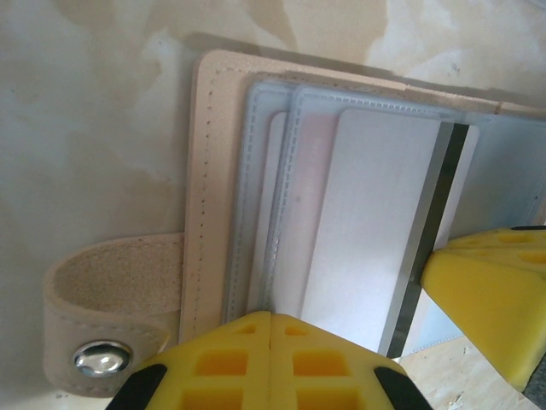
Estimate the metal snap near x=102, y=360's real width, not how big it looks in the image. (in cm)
About 1.0 centimeters, judging by the image.
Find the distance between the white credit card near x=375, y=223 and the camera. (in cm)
It's 9.8 centimeters away.
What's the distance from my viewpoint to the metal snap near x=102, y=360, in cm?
6.4 centimeters from the camera.
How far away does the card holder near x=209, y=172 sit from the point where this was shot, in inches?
Depth: 3.0 inches.
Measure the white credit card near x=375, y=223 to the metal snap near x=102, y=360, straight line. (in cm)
I'd say 7.6 centimeters.
